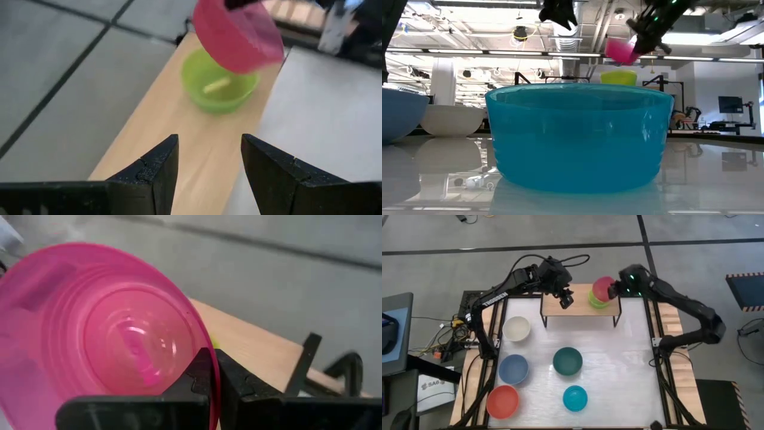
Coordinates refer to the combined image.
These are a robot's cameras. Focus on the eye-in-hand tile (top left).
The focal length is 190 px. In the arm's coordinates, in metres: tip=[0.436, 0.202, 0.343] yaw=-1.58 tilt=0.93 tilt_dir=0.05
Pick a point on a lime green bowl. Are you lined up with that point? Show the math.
Lime green bowl: at (218, 89)
Spot straight below the gripper: (213, 197)
Error right in the image ≈ 0.018 m
Error up in the image ≈ 0.167 m
Image right, in the arm's axes = (cos(yaw), sin(yaw)) = (cos(-1.58), sin(-1.58)) = (-0.009, -1.000)
Image up, in the arm's axes = (-sin(yaw), cos(yaw)) = (1.000, -0.009)
Move = error right × image right + error up × image up = 0.018 × (-0.009, -1.000) + 0.167 × (1.000, -0.009) = (0.167, -0.020) m
Goal = tip + move = (0.436, 0.202) + (0.167, -0.020) = (0.603, 0.182) m
Distance to move = √(0.167² + (-0.020)²) = 0.168 m
Lined up (within 0.02 m)? 0.168 ≥ 0.02, so no
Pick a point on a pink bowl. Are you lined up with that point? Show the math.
Pink bowl: at (235, 33)
Spot straight below the gripper: (213, 197)
Error right in the image ≈ 0.034 m
Error up in the image ≈ 0.137 m
Image right, in the arm's axes = (cos(yaw), sin(yaw)) = (cos(-1.58), sin(-1.58)) = (-0.009, -1.000)
Image up, in the arm's axes = (-sin(yaw), cos(yaw)) = (1.000, -0.009)
Move = error right × image right + error up × image up = 0.034 × (-0.009, -1.000) + 0.137 × (1.000, -0.009) = (0.137, -0.035) m
Goal = tip + move = (0.436, 0.202) + (0.137, -0.035) = (0.573, 0.167) m
Distance to move = √(0.137² + (-0.035)²) = 0.141 m
Lined up (within 0.02 m)? 0.141 ≥ 0.02, so no
